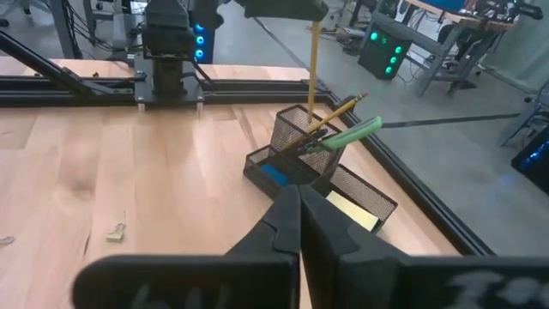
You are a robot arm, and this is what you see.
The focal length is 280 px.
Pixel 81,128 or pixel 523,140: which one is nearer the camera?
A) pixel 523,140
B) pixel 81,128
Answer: B) pixel 81,128
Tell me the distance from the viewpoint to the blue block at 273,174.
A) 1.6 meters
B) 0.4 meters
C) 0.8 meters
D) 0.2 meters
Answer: B) 0.4 meters
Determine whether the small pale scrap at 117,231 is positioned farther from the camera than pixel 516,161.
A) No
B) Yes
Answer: A) No
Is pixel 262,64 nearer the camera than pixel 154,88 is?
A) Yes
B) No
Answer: B) No
